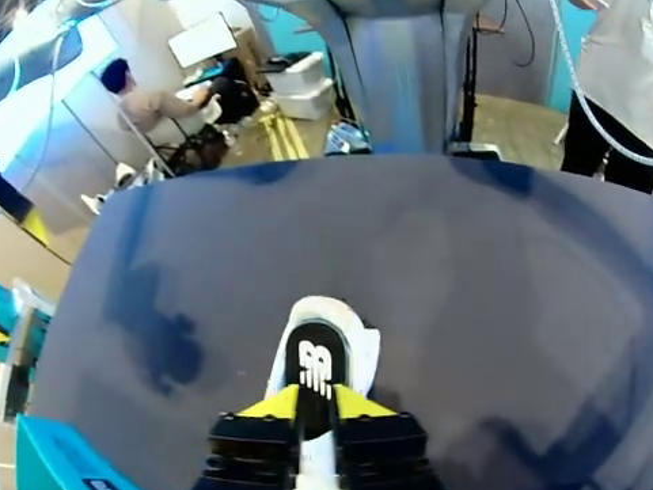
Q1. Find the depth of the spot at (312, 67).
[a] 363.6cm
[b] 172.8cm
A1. [b] 172.8cm

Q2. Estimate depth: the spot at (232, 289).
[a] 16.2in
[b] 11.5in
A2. [a] 16.2in

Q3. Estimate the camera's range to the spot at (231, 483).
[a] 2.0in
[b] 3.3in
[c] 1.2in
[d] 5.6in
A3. [a] 2.0in

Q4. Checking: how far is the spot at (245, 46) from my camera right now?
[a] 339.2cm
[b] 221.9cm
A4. [b] 221.9cm

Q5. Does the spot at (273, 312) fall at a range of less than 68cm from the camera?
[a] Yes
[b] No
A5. [a] Yes

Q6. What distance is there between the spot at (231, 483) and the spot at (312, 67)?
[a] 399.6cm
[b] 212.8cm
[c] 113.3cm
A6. [b] 212.8cm

